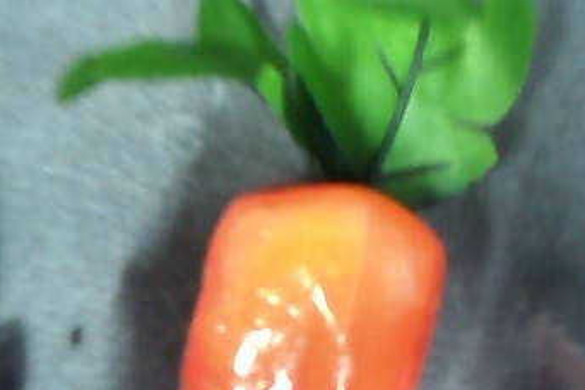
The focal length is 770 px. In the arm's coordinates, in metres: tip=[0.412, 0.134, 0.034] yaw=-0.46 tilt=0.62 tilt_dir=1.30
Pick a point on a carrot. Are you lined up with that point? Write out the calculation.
Carrot: pixel (298, 380)
Going straight down, the gripper lands at: (284, 338)
Offset right in the picture ≈ 0.005 m
Offset up in the picture ≈ -0.008 m
Picture right, in the arm's axes = (cos(yaw), sin(yaw)) = (cos(-0.46), sin(-0.46)) = (0.896, -0.444)
Picture up, in the arm's axes = (-sin(yaw), cos(yaw)) = (0.444, 0.896)
Move = offset right * picture right + offset up * picture up = 0.005 * (0.896, -0.444) + (-0.008) * (0.444, 0.896) = (0.001, -0.009) m
New position = tip + move = (0.412, 0.134) + (0.001, -0.009) = (0.413, 0.125) m
Distance to move = sqrt(0.001^2 + (-0.009)^2) = 0.009 m
Lined up (within 0.02 m)? 0.009 < 0.02, so yes
